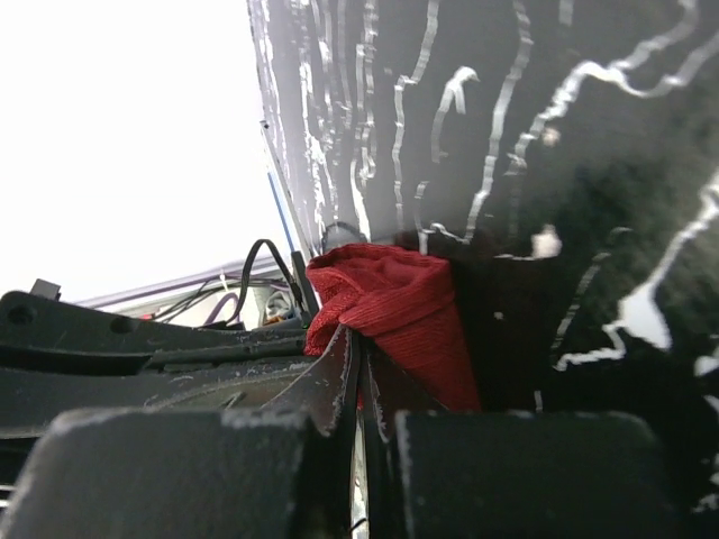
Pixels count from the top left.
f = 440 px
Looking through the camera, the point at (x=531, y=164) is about 0.074 m away.
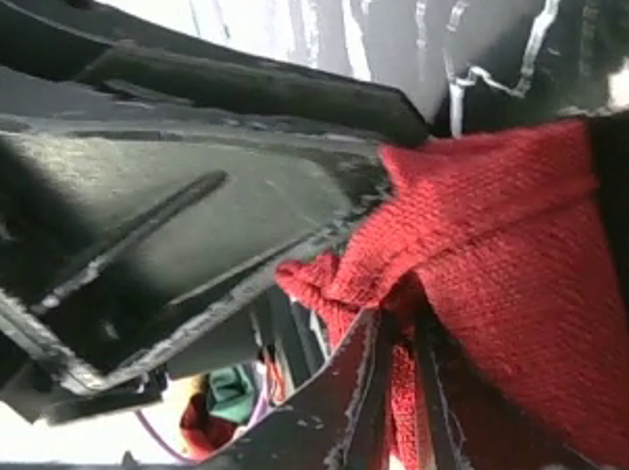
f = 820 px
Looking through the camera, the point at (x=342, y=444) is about 0.086 m away.
